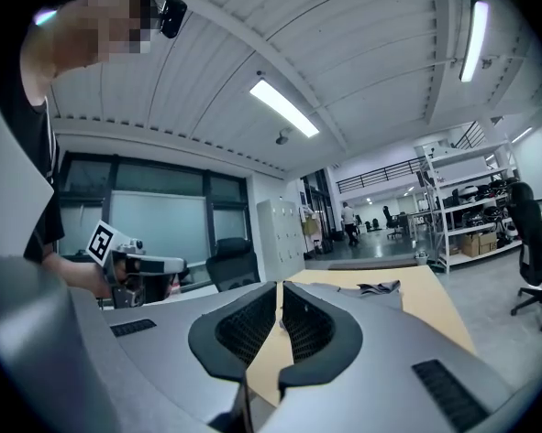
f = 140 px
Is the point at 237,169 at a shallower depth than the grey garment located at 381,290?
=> No.
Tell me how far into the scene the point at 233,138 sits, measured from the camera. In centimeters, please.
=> ~225.5 centimeters.
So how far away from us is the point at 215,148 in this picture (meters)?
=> ~2.388 meters.
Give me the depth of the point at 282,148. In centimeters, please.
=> ~276.4 centimeters.
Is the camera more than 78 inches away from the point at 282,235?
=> Yes.
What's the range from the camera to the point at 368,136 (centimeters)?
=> ~235.2 centimeters.
